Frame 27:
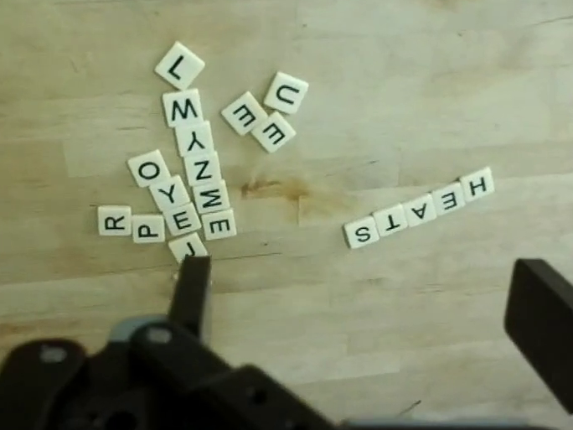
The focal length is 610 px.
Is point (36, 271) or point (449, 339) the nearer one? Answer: Point (36, 271).
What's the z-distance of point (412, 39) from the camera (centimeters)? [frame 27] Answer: Around 32.7 cm.
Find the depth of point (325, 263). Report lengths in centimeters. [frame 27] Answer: Around 39.8 cm.
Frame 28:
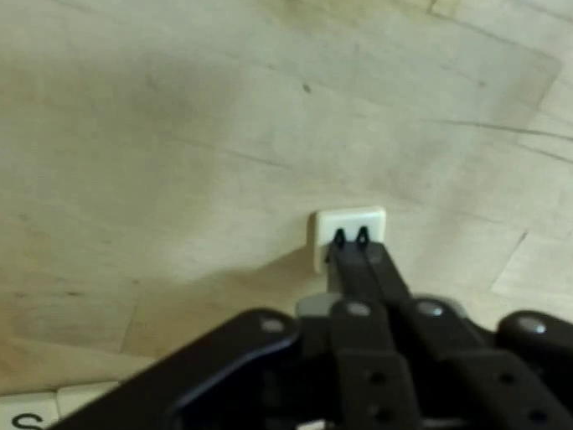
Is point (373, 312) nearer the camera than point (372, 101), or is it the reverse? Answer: Point (373, 312).
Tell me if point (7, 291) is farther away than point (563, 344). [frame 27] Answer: Yes.
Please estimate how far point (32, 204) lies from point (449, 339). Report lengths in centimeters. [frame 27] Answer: Around 30.5 cm.
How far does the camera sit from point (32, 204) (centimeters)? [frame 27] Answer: Around 33.5 cm.
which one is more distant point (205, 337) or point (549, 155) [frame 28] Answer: Point (549, 155).
